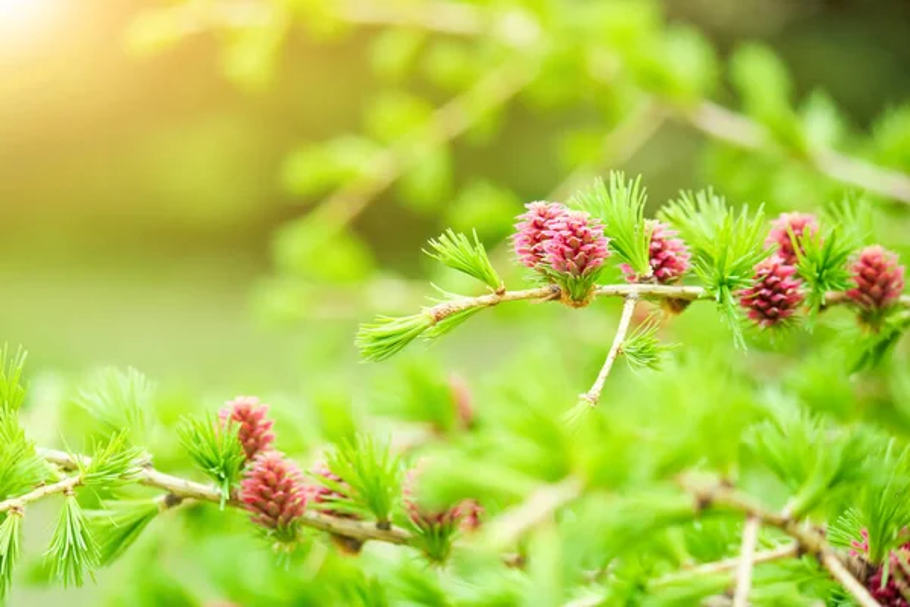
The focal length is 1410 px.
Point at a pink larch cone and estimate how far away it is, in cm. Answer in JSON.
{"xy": [326, 506], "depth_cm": 26.2}
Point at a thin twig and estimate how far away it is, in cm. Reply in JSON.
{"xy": [601, 293], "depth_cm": 24.2}
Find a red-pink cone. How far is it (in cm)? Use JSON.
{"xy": [273, 493], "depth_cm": 25.3}
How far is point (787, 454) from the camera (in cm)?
24.8
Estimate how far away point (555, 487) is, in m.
0.23
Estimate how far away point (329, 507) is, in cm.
26.2
